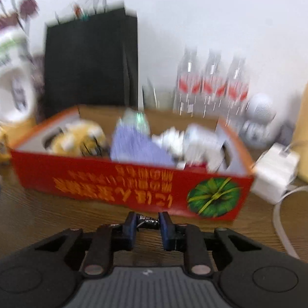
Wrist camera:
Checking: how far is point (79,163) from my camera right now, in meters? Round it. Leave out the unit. 0.19
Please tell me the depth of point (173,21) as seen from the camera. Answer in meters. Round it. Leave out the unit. 0.39
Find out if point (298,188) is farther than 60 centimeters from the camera no
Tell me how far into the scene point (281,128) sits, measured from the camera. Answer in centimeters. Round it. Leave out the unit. 45
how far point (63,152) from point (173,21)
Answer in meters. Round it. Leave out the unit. 0.42
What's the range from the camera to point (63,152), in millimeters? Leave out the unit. 272
